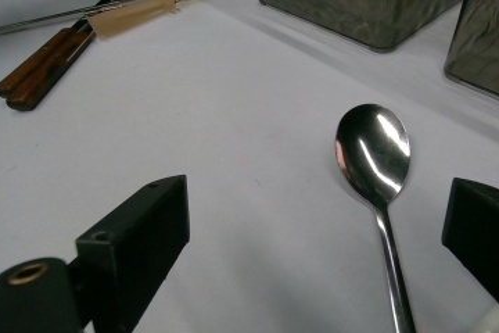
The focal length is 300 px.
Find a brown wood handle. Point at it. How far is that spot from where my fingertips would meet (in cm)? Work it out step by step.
Where the fingertips would meet: pixel (309, 184), depth ≈ 11.2 cm
Brown wood handle: pixel (25, 97), depth ≈ 22.0 cm
Forward = object depth − fingertip depth = 22.0 − 11.2 = 10.8 cm
Right of the fingertips ≈ -19.9 cm
Down from the fingertips ≈ -5.7 cm
Distance = √(forward² + right² + down²) = √(10.8² + (-19.9)² + (-5.7)²) = 23.3 cm
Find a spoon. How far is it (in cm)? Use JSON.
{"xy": [372, 144], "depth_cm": 14.4}
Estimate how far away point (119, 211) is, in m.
0.07
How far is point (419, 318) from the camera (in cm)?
10.7
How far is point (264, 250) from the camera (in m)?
0.13
